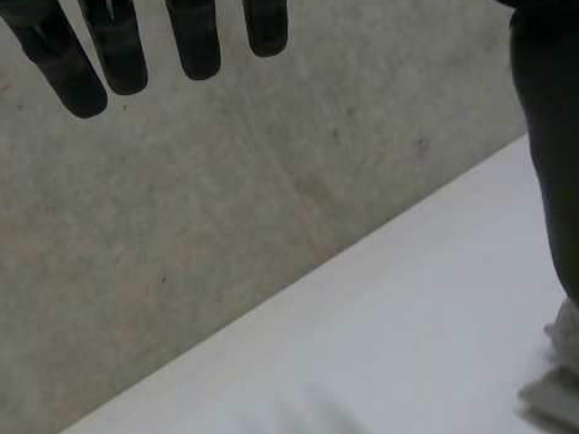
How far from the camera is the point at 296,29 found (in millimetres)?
675

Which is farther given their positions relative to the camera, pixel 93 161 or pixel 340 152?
pixel 340 152

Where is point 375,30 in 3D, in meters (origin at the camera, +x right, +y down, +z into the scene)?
(0.124, -0.270, 0.709)

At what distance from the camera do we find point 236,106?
65.7 cm

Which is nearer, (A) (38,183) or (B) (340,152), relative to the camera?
(A) (38,183)

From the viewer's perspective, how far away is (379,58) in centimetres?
71.3

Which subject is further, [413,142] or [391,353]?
[413,142]

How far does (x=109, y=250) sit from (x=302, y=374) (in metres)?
0.325

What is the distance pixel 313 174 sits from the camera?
69.3cm

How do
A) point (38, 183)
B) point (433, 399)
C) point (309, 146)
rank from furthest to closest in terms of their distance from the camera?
1. point (309, 146)
2. point (38, 183)
3. point (433, 399)

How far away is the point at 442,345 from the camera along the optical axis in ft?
1.182

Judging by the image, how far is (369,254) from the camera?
0.631 m

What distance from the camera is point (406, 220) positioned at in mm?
687

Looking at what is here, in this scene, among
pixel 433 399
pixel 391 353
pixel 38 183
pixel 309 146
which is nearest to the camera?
pixel 433 399

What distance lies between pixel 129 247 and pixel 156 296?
74 millimetres

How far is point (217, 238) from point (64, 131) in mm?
234

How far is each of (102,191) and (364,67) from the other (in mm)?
403

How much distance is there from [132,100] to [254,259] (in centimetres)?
26.3

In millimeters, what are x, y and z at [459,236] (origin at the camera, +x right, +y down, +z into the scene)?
(184, 22, 531)

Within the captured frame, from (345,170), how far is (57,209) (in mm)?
391

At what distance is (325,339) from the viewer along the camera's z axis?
1.524ft

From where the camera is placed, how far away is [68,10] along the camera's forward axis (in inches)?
23.49

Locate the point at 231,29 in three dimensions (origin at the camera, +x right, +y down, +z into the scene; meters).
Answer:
(-0.077, -0.251, 0.650)
